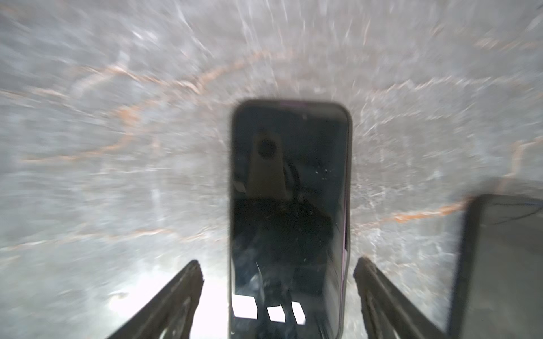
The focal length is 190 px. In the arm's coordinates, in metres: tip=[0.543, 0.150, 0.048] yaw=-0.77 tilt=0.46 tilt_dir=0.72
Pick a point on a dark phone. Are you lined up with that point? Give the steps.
Dark phone: pixel (289, 205)
Going straight down, the gripper lands at: (274, 246)
Offset right in the image: about 0.010 m
Offset up in the image: about 0.025 m
Image right, in the arm's axes = (cos(yaw), sin(yaw)) = (cos(-0.77), sin(-0.77)) = (0.718, -0.696)
Image up, in the arm's axes = (-sin(yaw), cos(yaw)) = (0.696, 0.718)
Move = offset right * image right + offset up * image up = 0.010 * (0.718, -0.696) + 0.025 * (0.696, 0.718) = (0.025, 0.011) m
New position = tip + move = (0.543, 0.150) + (0.025, 0.011) = (0.568, 0.161) m
Length of the move = sqrt(0.025^2 + 0.011^2) = 0.027 m
Lined up (within 0.02 m)? 0.027 >= 0.02, so no
